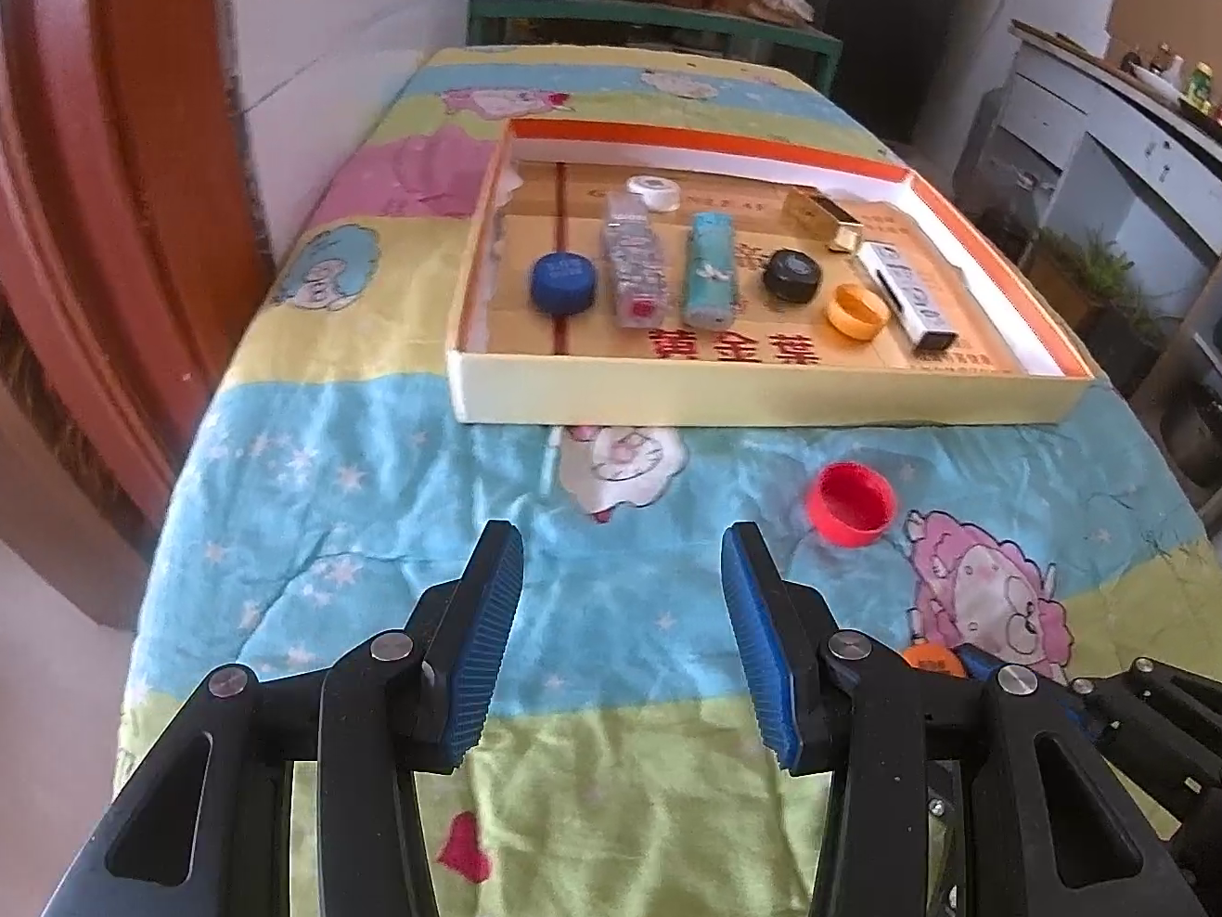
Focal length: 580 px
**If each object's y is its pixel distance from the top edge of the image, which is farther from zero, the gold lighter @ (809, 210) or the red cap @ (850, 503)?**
the red cap

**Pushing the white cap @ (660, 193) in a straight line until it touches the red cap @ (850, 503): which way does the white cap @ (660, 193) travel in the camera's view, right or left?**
right

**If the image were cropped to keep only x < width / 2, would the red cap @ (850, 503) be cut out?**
yes

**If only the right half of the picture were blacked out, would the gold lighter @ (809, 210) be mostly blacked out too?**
yes

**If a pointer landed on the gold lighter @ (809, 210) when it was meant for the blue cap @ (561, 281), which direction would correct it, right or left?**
left

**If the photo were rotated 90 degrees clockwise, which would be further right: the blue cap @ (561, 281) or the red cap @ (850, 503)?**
the blue cap

